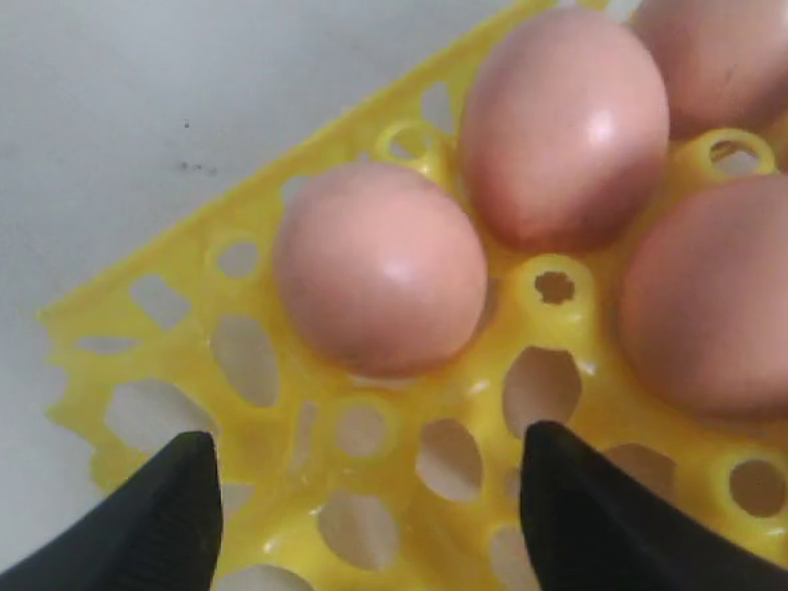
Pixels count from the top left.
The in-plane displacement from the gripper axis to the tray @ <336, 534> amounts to 7 millimeters to the left and 36 millimeters down.
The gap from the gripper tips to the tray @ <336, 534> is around 46 millimeters.
